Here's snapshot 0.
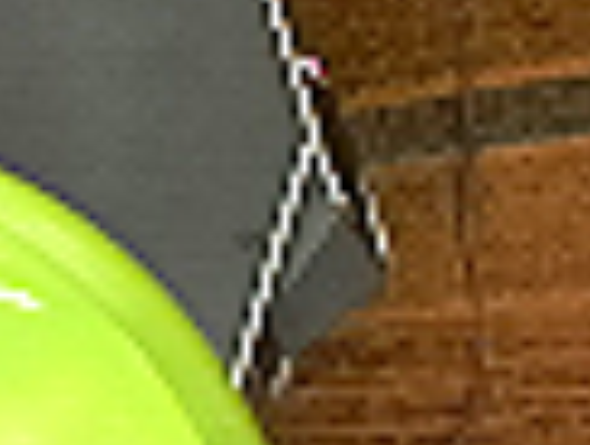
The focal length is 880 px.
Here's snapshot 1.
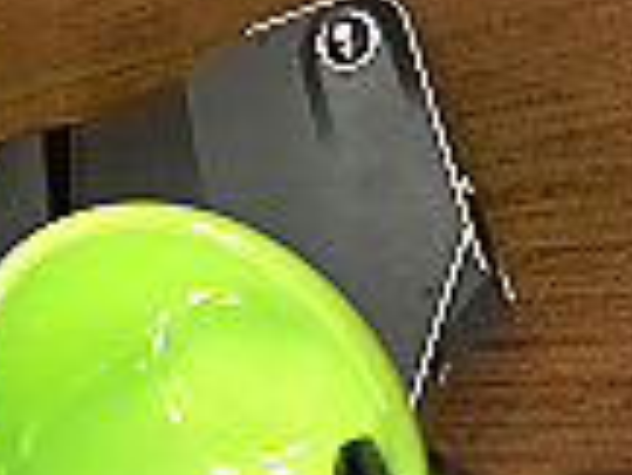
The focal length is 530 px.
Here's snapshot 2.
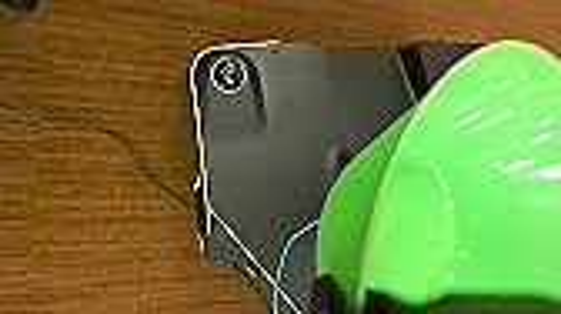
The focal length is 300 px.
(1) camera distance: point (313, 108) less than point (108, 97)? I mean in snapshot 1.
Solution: Yes
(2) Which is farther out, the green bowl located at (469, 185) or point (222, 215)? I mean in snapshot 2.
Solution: point (222, 215)
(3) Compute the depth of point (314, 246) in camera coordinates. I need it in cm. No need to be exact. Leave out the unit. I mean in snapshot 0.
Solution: 44
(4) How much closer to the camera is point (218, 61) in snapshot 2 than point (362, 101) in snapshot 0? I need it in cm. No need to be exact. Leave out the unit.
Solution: 25
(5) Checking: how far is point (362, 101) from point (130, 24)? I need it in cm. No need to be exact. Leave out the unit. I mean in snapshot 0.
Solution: 31
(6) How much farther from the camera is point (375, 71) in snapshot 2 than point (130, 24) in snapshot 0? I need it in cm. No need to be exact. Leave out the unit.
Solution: 15
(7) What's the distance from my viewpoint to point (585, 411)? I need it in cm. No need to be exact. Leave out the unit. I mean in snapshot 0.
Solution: 72
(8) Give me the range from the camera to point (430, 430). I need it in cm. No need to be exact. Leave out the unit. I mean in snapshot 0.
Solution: 73
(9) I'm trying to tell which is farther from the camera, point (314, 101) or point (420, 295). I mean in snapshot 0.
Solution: point (420, 295)
